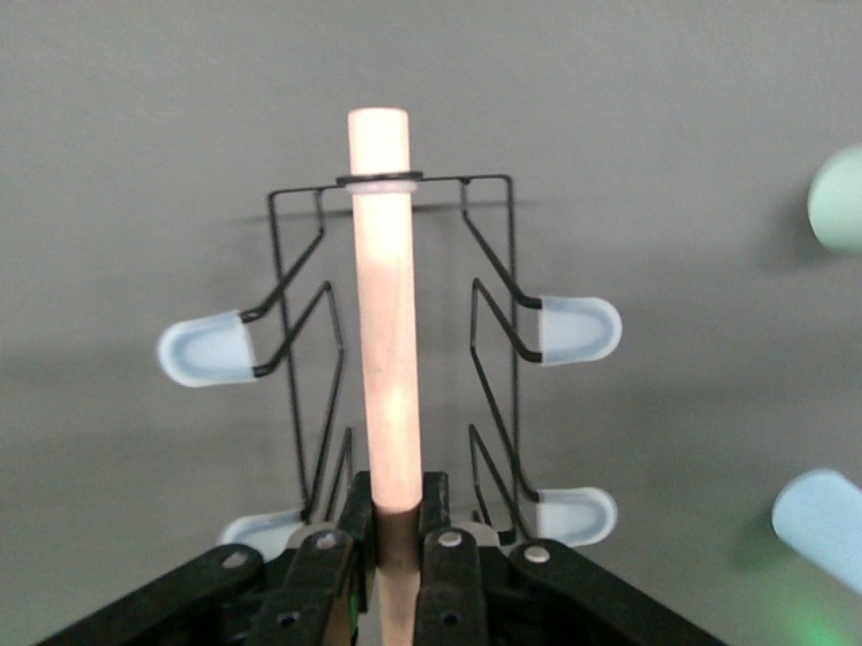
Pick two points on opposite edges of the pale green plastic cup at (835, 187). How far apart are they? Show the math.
Physical size: about 6.9 cm
Edges: (835, 154), (835, 250)
Apparent size = 250 - 154 = 96 px
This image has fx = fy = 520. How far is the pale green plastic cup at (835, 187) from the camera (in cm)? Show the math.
Distance = focal length * physical size / apparent size = 520 * 6.9 / 96 = 37.4 cm
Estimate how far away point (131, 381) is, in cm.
35.6
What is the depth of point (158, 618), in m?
0.09
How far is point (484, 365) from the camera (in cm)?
38.3
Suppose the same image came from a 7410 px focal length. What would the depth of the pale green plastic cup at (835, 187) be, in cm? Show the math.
Distance = focal length * physical size / apparent size = 7410 * 6.9 / 96 = 532.6 cm
